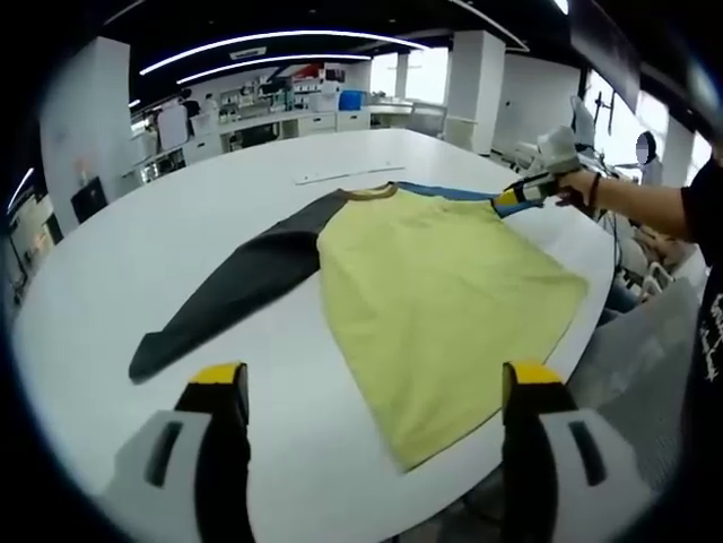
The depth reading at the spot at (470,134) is 11.0 feet.
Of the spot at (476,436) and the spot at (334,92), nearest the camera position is the spot at (476,436).
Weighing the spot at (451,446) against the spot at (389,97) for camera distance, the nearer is the spot at (451,446).
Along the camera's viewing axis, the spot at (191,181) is 1.9 feet out.
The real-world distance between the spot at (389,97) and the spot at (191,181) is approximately 19.7 feet.
